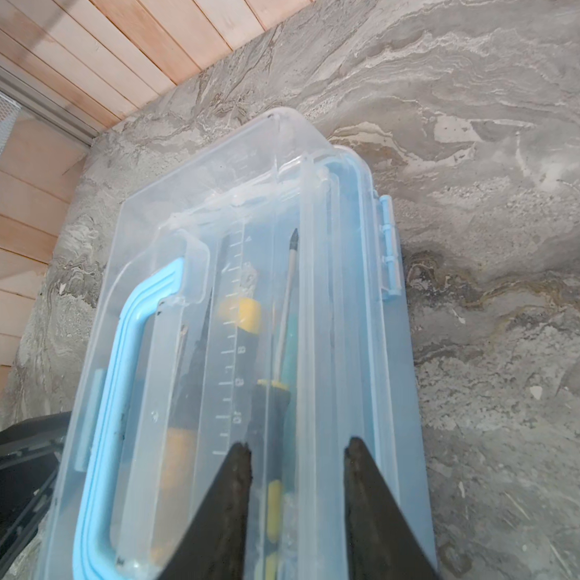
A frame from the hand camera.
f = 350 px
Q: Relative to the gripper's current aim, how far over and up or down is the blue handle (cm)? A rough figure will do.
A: Left: 8 cm; down: 7 cm.
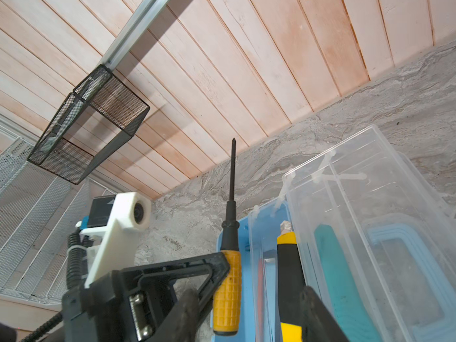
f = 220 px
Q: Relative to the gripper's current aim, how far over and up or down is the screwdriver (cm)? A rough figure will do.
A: Left: 1 cm; down: 7 cm.
